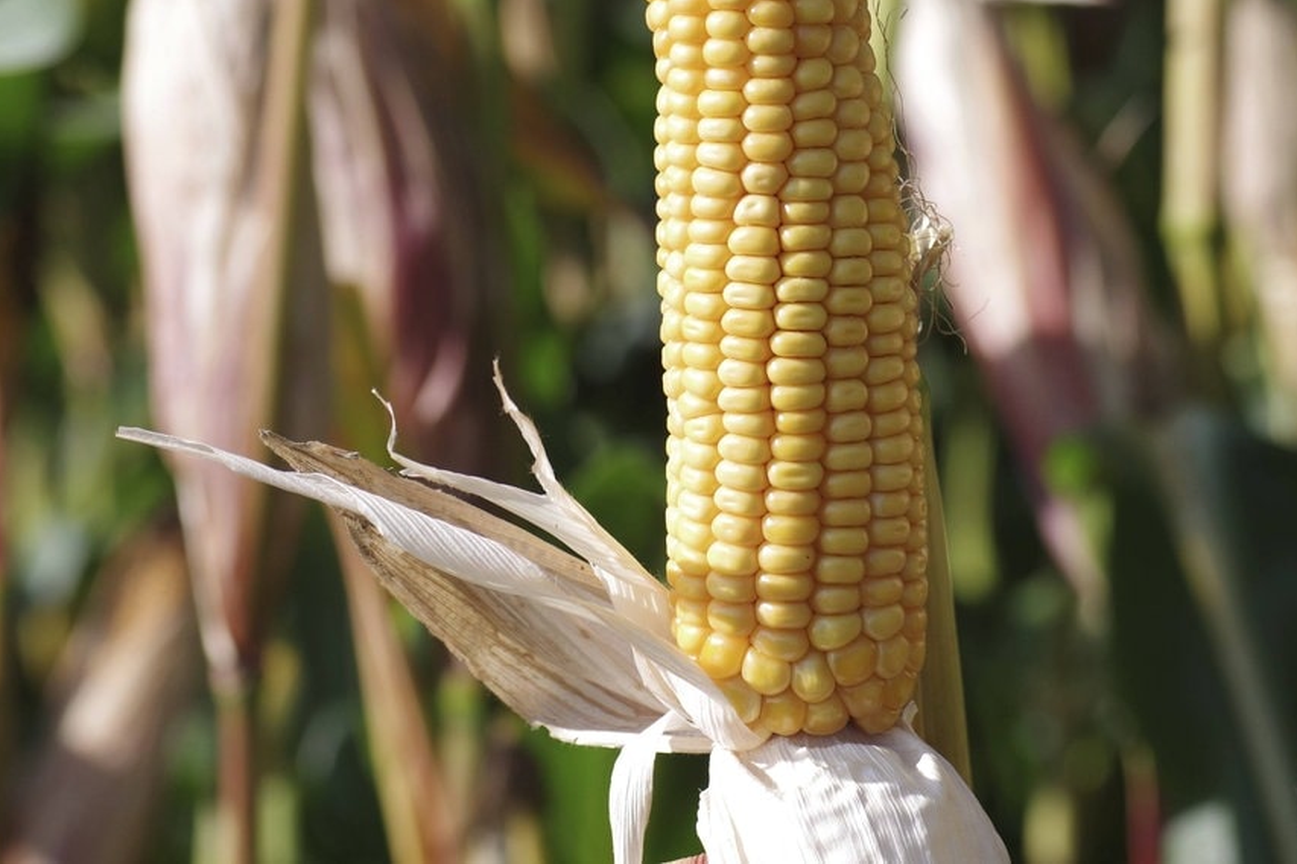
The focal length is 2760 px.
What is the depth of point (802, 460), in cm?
44.7
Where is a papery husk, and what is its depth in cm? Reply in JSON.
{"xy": [621, 663], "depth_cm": 46.9}
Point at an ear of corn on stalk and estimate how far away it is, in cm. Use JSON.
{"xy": [795, 406], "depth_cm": 44.6}
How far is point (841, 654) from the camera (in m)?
0.452
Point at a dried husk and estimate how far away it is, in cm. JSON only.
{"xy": [1024, 242], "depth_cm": 79.1}
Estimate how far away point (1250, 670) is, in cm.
69.5
